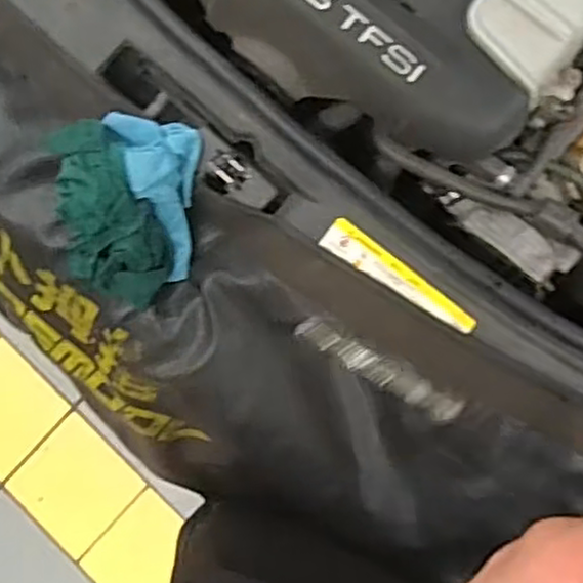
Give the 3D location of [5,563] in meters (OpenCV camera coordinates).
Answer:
(-0.563, 0.529, 1.392)

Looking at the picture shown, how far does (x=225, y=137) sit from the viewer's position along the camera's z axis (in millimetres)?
623

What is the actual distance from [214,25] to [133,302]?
276 millimetres

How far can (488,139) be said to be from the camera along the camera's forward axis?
0.610 metres

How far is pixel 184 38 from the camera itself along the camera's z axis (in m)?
0.601

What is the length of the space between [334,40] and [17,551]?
3.991 ft

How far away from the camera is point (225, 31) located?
65.2 centimetres

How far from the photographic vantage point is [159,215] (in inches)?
24.37

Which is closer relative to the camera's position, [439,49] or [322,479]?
[439,49]

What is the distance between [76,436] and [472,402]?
100.4 centimetres

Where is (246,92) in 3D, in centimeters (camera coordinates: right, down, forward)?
(-3.9, -17.2, 60.0)

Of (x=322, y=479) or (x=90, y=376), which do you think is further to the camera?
(x=90, y=376)

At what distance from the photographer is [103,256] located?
60.7 cm

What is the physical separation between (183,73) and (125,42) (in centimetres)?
6.2

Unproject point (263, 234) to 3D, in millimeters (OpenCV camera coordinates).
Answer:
(-26, -51, 624)

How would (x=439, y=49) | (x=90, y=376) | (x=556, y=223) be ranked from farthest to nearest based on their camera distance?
1. (x=90, y=376)
2. (x=556, y=223)
3. (x=439, y=49)

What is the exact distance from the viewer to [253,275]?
2.078 feet

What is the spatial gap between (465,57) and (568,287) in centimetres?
27.1

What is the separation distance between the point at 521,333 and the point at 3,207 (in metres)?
0.465

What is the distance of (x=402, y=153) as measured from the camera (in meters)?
0.657

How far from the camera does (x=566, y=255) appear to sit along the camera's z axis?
2.247 feet

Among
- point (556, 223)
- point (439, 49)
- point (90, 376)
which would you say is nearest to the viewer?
point (439, 49)
